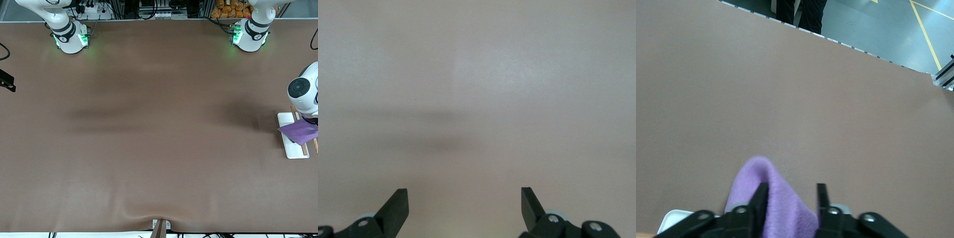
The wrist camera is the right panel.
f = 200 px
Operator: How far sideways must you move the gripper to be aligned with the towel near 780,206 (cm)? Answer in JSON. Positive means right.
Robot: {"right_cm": -0.8}
